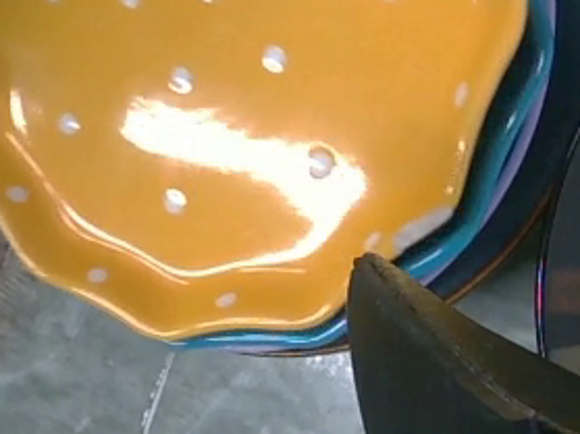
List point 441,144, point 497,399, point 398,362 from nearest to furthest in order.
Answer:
point 497,399, point 398,362, point 441,144

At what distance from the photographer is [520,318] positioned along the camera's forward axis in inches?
11.36

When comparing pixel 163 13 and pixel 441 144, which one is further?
pixel 163 13

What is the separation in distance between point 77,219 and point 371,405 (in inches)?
6.57

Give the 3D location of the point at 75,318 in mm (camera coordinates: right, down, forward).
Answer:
(-99, 47, 372)

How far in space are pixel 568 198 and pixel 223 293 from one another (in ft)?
0.325

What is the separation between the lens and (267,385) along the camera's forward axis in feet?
1.081

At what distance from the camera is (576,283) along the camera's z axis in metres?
0.224

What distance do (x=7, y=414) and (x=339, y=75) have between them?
0.259 metres

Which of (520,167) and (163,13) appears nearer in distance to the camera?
(520,167)

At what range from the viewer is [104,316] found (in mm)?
364

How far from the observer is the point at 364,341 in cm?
13.6

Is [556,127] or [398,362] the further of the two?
[556,127]

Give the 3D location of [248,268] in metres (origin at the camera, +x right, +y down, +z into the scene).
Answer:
(-0.013, 0.015, 0.247)

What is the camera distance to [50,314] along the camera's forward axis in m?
0.378

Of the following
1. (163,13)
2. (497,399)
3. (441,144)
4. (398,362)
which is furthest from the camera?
(163,13)

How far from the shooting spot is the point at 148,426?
354 millimetres

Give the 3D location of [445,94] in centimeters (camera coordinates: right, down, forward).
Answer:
(4.0, -3.2, 21.6)

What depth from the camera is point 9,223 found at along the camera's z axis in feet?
0.881

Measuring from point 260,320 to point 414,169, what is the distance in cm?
6.1

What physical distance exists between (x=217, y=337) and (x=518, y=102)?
10.8 centimetres

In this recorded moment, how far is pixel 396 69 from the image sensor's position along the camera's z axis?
0.223 meters

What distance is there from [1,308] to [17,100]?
151 millimetres
